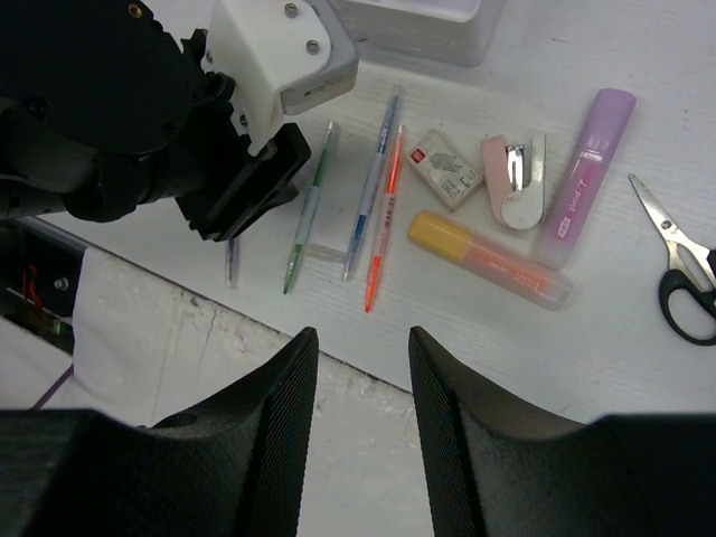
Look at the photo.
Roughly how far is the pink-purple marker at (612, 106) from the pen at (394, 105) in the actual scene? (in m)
0.147 m
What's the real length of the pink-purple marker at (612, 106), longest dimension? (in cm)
11.5 cm, roughly.
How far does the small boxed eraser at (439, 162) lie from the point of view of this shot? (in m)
The depth is 0.309 m.
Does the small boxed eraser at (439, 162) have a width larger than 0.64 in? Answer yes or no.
yes
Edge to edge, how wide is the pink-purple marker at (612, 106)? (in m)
My estimate is 0.021 m.
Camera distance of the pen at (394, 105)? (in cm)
33.0 cm or so.
